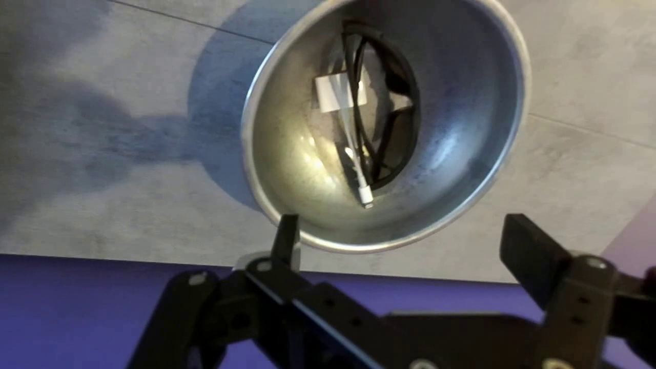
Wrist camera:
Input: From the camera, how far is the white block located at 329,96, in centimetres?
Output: In camera coordinates, the white block located at 329,96 has a depth of 28.5 cm.
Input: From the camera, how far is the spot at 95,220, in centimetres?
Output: In camera coordinates, the spot at 95,220 has a depth of 31.9 cm.
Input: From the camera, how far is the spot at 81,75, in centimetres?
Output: In camera coordinates, the spot at 81,75 has a depth of 25.4 cm.
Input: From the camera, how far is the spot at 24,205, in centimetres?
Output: In camera coordinates, the spot at 24,205 has a depth of 29.8 cm.
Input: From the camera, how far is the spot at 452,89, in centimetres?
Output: In camera coordinates, the spot at 452,89 has a depth of 30.8 cm.
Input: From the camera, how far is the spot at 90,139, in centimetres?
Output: In camera coordinates, the spot at 90,139 has a depth of 28.0 cm.
